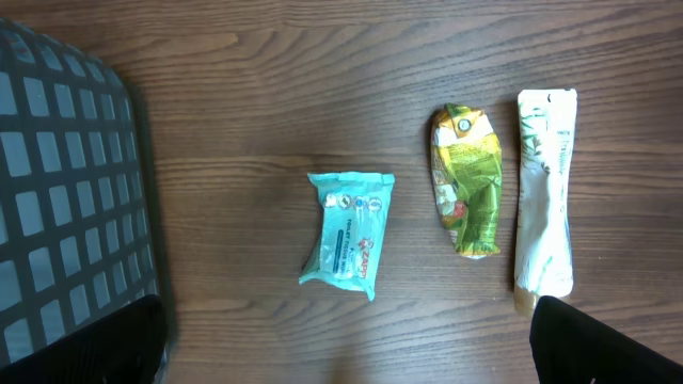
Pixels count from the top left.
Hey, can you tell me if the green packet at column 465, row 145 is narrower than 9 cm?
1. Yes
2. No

1

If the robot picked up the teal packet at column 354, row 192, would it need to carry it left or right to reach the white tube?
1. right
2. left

1

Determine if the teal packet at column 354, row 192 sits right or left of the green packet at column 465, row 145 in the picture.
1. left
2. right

1

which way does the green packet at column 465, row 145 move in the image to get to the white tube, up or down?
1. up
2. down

2

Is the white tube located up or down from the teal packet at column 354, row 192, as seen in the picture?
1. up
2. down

2

